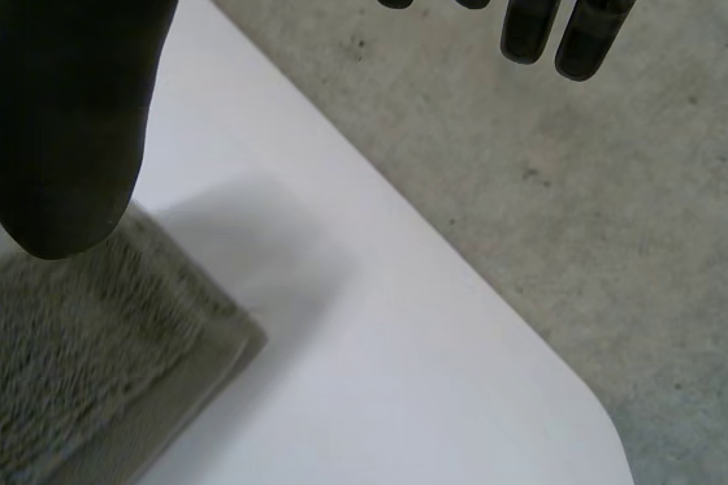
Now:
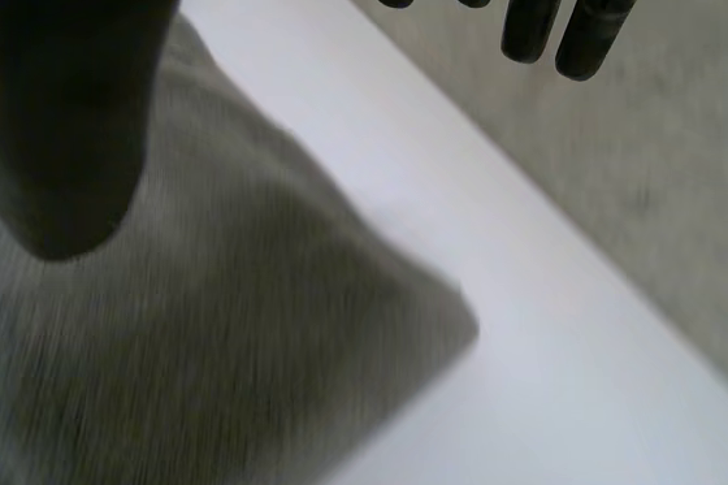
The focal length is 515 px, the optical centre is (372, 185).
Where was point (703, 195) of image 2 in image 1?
[413, 36]
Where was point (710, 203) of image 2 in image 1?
[419, 44]
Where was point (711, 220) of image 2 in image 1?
[421, 63]
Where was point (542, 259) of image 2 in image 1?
[231, 96]
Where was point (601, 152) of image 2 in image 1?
out of view
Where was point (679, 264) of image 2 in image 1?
[394, 115]
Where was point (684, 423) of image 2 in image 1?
[378, 260]
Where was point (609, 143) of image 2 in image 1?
out of view
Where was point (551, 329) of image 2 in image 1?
[216, 154]
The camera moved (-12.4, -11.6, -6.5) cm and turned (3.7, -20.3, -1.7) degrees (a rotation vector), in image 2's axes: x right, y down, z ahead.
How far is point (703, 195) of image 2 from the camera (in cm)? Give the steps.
In image 1: (413, 36)
Lens distortion: small
With the camera's turn undone = (413, 36) rotated by (-3.7, 20.3, 1.7) degrees = (613, 63)
Shift in y = 63 - 195 = -132 px
Pixels from centre = 63 - 185 = -122 px
Depth = (focal length * move down - pixels from centre * move ahead) / shift = (515 * (-11.6) - (-122) * (-6.5)) / (-132) = (-5974 - 793) / (-132) = -6767 / (-132) = 51.3 cm
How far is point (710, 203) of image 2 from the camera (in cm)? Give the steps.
In image 1: (419, 44)
Lens distortion: small
With the camera's turn undone = (419, 44) rotated by (-3.7, 20.3, 1.7) degrees = (620, 71)
Shift in y = 71 - 203 = -132 px
Pixels from centre = 71 - 185 = -114 px
Depth = (focal length * move down - pixels from centre * move ahead) / shift = (515 * (-11.6) - (-114) * (-6.5)) / (-132) = (-5974 - 741) / (-132) = -6715 / (-132) = 50.9 cm
